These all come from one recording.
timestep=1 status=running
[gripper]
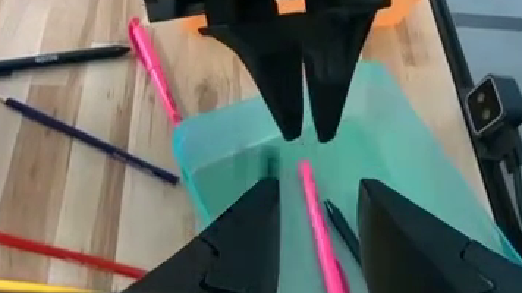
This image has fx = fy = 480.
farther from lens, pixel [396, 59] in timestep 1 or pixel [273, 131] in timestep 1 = Pixel [396, 59] in timestep 1
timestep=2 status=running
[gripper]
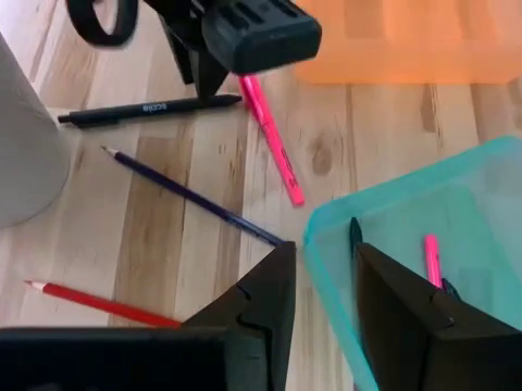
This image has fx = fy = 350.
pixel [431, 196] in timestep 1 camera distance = 15.7 in
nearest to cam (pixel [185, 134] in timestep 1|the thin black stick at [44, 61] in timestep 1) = Pixel [185, 134] in timestep 1
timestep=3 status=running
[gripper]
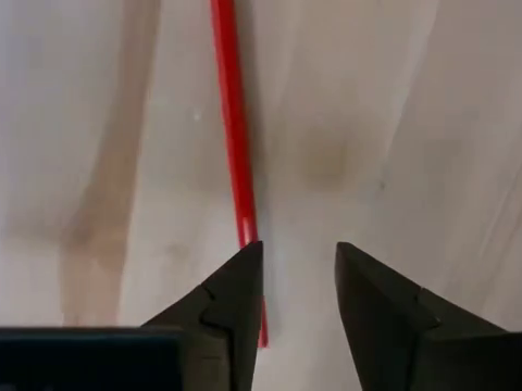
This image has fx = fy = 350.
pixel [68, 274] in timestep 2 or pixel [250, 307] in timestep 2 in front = Pixel [250, 307] in timestep 2
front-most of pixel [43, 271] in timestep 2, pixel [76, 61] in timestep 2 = Pixel [43, 271] in timestep 2
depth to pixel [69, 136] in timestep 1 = 15.8 in
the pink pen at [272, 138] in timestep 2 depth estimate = 11.9 in
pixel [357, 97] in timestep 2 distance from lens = 12.9 in
